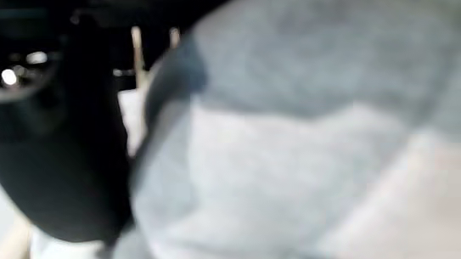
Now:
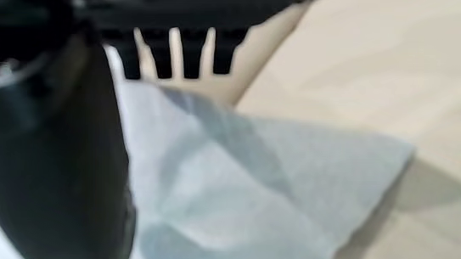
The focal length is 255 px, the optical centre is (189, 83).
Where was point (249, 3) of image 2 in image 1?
on the gripper
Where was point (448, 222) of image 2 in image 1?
out of view
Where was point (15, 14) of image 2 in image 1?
on the gripper
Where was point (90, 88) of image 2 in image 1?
on the gripper
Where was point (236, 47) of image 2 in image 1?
moved
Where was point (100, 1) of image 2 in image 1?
on the gripper
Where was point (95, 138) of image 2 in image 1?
on the gripper
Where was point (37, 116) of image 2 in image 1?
on the gripper
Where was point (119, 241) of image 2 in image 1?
on the gripper
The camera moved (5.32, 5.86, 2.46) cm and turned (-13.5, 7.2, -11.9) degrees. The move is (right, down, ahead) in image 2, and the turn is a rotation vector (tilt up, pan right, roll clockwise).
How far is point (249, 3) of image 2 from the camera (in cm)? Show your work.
In image 1: it moves with the camera, so can't triangulate
Depth: about 6.3 cm
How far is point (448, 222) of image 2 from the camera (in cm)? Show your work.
In image 1: out of view, so can't triangulate
Depth: about 12.5 cm
